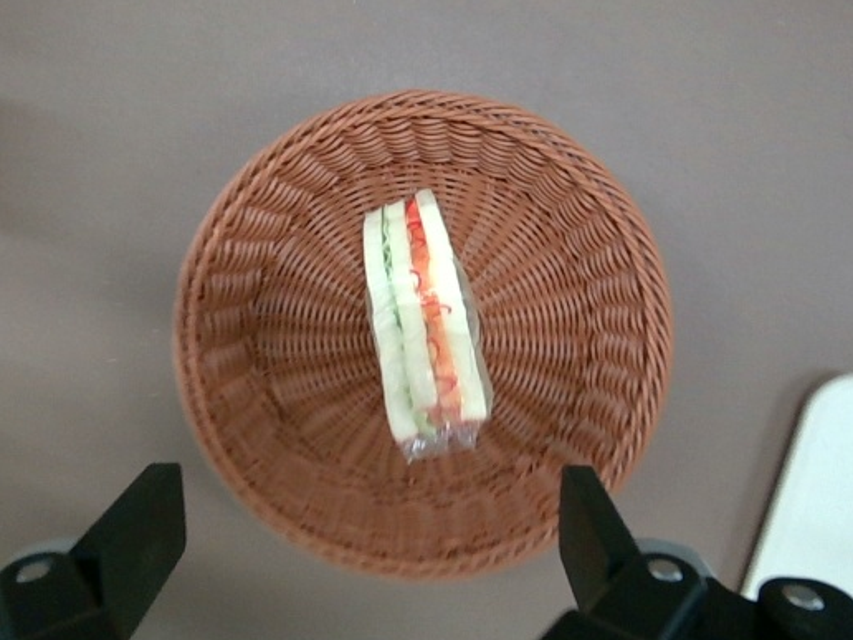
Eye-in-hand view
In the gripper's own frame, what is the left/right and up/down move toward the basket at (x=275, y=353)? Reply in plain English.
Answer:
Aligning the claw with the basket at (x=275, y=353) in the end effector's frame takes 8.5 cm to the left and 4.5 cm down.
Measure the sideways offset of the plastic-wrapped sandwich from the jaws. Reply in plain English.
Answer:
The arm's lateral step to align the jaws with the plastic-wrapped sandwich is 1.4 cm to the right.
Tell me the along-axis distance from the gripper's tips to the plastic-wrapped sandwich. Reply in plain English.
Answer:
The fingertips would draw level with the plastic-wrapped sandwich after a forward move of 16.9 cm.
